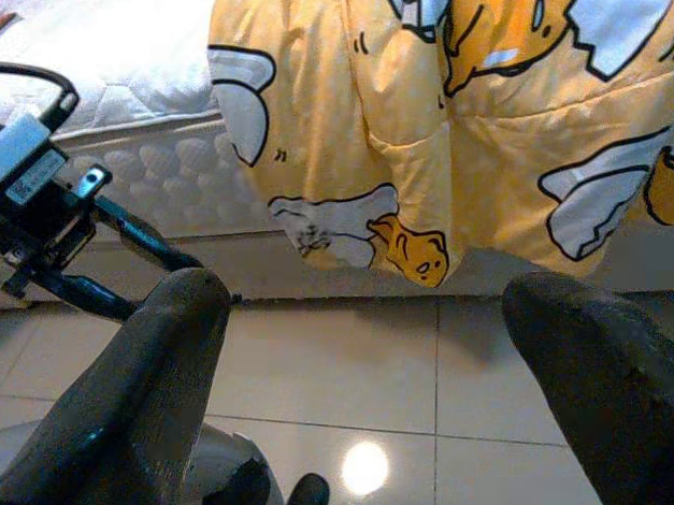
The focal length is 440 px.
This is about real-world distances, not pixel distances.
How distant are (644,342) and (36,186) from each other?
272 millimetres

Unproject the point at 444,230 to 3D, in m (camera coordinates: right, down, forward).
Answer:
(0.134, -0.027, 0.545)

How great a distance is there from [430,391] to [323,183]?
44.6 cm

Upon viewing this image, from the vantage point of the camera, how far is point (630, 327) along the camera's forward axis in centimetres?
6.9

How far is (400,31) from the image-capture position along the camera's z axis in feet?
1.469

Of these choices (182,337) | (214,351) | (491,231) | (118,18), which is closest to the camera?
(182,337)

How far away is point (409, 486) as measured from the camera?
0.713 meters

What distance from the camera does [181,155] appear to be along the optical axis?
65.7 centimetres

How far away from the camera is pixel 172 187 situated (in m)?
0.715

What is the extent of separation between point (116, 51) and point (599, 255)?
2.360ft

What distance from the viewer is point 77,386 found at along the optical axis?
0.064m

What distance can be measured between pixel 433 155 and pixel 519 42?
136 mm

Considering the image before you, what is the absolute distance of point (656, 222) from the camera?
1.768 ft

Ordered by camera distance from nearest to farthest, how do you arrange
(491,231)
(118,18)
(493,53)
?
1. (493,53)
2. (491,231)
3. (118,18)

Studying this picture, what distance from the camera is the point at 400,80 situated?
0.455 meters

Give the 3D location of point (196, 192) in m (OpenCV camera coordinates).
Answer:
(-0.230, -0.097, 0.712)

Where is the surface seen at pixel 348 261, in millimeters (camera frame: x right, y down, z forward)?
(19, 15, 692)

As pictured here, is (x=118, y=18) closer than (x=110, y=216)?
No

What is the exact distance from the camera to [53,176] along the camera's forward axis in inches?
9.96

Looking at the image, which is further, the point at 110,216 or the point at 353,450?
the point at 353,450

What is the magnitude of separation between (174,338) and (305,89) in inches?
19.25

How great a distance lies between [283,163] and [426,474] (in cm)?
54.6
